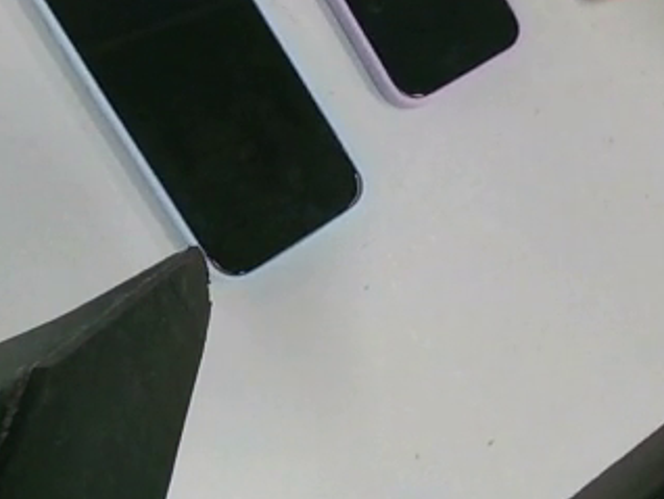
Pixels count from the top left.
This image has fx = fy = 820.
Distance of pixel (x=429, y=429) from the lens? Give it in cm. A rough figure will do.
Depth: 35 cm.
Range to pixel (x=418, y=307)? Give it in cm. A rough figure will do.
I'd estimate 36 cm.
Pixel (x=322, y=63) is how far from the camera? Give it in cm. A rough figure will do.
Its depth is about 35 cm.
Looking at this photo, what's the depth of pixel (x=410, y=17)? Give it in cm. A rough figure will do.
It's roughly 35 cm from the lens.
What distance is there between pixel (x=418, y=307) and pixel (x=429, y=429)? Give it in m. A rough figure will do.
My estimate is 0.05 m.
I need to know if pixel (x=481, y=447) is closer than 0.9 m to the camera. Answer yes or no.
yes
